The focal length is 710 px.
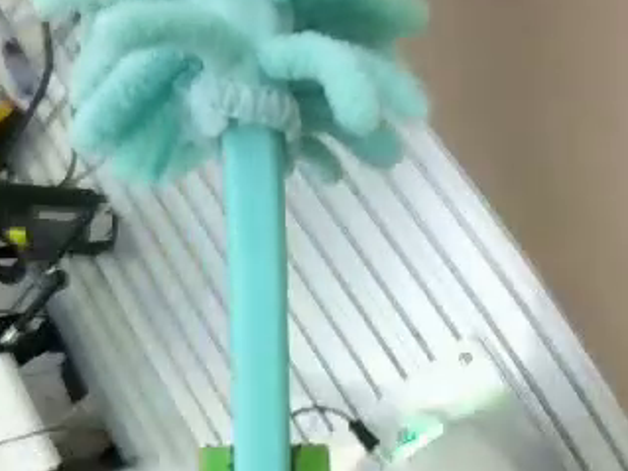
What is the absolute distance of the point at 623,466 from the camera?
510 millimetres

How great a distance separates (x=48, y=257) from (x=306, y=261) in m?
0.286

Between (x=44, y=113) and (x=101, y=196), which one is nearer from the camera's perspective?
(x=101, y=196)

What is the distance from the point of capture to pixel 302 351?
0.644m

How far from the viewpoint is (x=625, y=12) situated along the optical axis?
15.23 inches

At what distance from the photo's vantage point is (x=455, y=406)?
56.6 cm

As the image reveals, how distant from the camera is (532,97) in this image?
41.5 centimetres

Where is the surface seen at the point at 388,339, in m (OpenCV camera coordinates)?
(0.065, 0.089, 0.605)

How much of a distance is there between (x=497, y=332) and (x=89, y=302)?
45.6cm

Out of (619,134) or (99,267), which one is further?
(99,267)

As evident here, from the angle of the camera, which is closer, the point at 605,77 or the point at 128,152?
the point at 128,152

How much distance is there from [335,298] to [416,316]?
0.255ft

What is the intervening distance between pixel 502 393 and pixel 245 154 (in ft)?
1.607

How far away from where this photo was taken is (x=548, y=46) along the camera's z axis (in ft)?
1.345

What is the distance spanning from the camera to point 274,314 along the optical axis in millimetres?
115

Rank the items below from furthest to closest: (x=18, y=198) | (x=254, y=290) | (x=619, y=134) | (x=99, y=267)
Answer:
(x=99, y=267) → (x=18, y=198) → (x=619, y=134) → (x=254, y=290)

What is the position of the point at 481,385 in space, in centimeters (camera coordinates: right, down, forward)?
(13.8, 11.9, 56.0)

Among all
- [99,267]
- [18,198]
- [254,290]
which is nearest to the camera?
[254,290]

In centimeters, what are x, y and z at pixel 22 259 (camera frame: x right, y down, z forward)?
(-33.6, 2.4, 77.3)

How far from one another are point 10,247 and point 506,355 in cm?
57.3

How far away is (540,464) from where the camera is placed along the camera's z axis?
0.536 m

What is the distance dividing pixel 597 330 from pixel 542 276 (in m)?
0.046

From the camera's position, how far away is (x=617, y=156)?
1.279 feet
